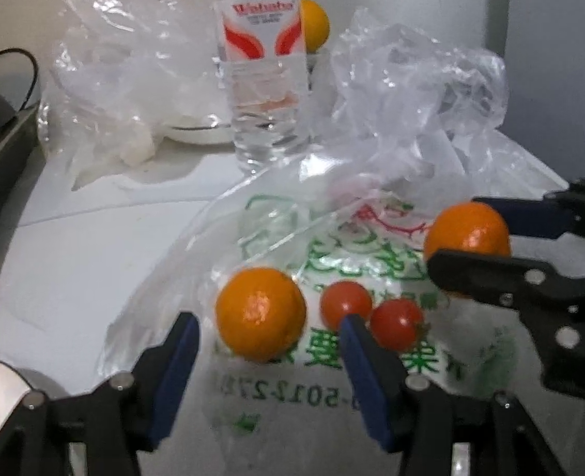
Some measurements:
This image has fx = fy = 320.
How much more remote from the camera is pixel x=15, y=104 than pixel x=262, y=282?
Options: 14 centimeters | 22 centimeters
-> 22 centimeters
which is nearer, pixel x=345, y=120 or pixel x=379, y=372
Options: pixel x=345, y=120 | pixel x=379, y=372
-> pixel x=379, y=372
I want the one farther from the camera, pixel x=504, y=131 or pixel x=256, y=80.
Options: pixel x=504, y=131 | pixel x=256, y=80
-> pixel x=504, y=131
Estimate the real-world distance between pixel x=15, y=104 and pixel x=262, y=282.
Options: 57 centimeters | 111 centimeters
-> 57 centimeters
So how far away from us is pixel x=444, y=155 in this picture?
Options: 31 centimeters | 11 centimeters | 19 centimeters | 50 centimeters
-> 19 centimeters
how far pixel x=345, y=120 from pixel x=256, y=80
Options: 7 centimeters | 4 centimeters | 2 centimeters
-> 7 centimeters
